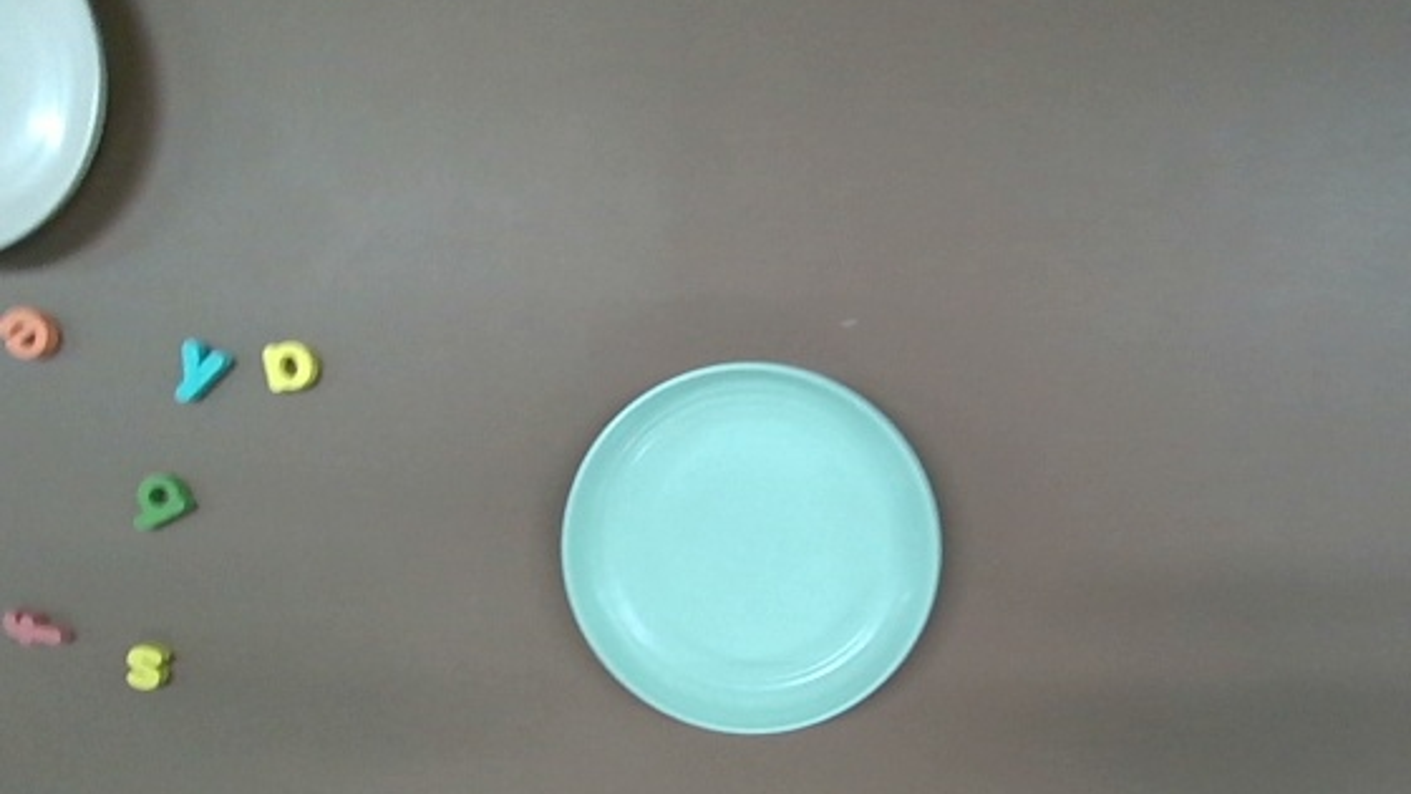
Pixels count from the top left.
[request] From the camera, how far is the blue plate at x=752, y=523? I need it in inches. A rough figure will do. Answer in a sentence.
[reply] In camera coordinates, the blue plate at x=752, y=523 has a depth of 21 inches.
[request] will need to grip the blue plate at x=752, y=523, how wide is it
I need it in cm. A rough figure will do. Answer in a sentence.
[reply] In reality, the blue plate at x=752, y=523 is 20 centimetres wide.
